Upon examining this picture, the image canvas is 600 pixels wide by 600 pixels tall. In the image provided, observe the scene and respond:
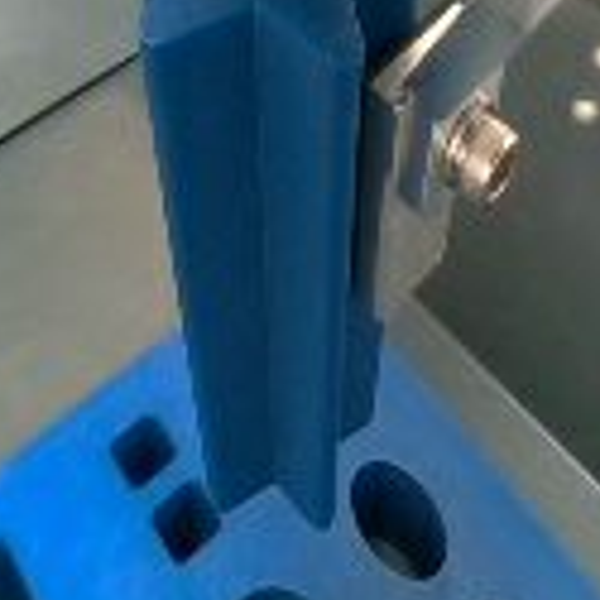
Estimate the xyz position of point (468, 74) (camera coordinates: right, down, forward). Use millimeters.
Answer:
(23, -23, 105)

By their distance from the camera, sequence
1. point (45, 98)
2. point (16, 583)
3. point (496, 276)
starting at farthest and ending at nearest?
point (45, 98) > point (496, 276) > point (16, 583)

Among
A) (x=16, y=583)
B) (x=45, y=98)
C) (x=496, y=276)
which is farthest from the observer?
(x=45, y=98)

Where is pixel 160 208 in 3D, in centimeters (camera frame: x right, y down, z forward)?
(-8.5, -4.1, 45.9)

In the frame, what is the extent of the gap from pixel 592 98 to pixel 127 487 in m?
0.234

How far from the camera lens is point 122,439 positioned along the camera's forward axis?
32.2 cm

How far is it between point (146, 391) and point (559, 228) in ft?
0.651

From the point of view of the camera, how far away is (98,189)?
0.466 m

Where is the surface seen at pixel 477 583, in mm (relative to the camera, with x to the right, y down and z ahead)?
(69, 83, 287)

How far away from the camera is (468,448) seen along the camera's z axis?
31.8cm

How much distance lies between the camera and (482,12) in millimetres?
106

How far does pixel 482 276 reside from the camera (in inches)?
15.37

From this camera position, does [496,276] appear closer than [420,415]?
No

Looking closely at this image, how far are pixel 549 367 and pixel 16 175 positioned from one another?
33.0 centimetres

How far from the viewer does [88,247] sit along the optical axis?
44.2cm

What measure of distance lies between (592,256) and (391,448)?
117mm

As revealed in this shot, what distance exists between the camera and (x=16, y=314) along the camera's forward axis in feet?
1.367

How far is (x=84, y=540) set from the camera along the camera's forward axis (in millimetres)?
294

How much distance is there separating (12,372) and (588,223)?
0.295 meters

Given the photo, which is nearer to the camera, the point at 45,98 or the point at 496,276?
the point at 496,276

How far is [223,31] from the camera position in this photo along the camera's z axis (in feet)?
0.314

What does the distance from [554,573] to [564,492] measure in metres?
0.081
